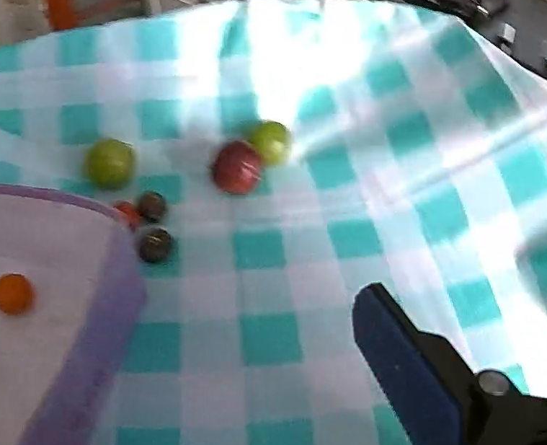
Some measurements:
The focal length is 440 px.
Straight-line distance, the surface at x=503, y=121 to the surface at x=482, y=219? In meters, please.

0.11

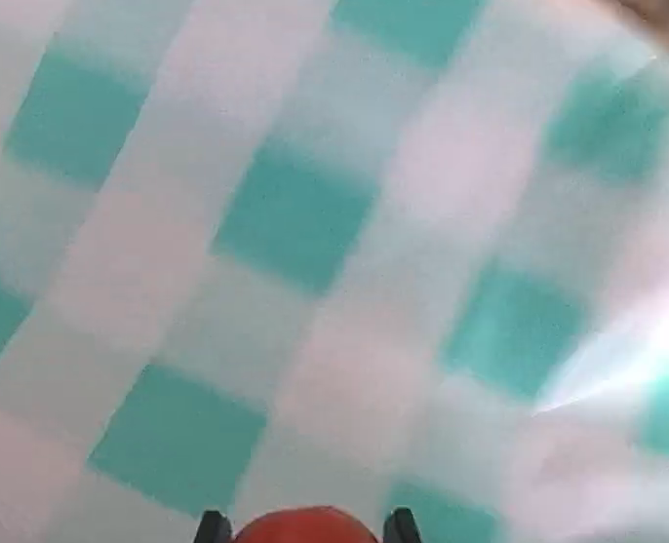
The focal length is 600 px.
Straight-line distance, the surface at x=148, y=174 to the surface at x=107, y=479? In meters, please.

0.12

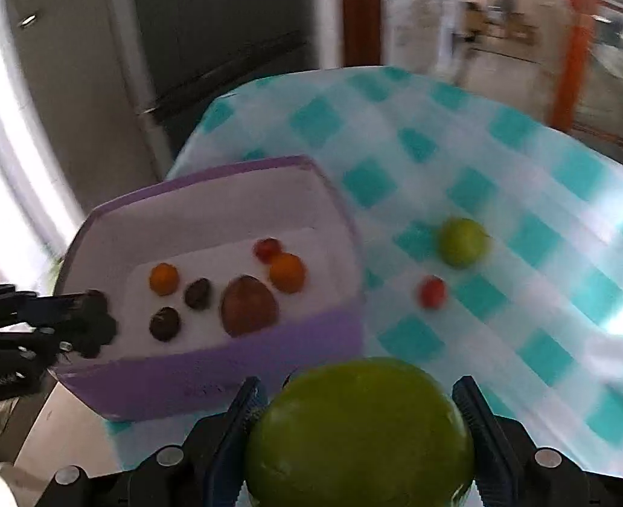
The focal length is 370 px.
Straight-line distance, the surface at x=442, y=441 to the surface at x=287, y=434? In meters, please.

0.04

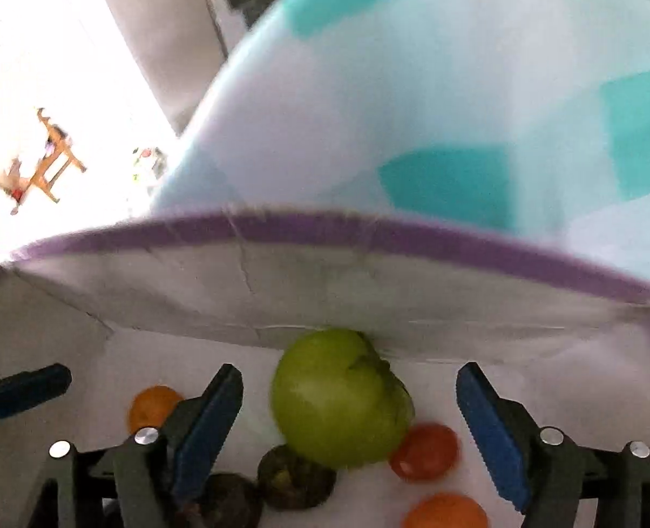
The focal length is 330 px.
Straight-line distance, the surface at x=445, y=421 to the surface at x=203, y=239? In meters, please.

0.15

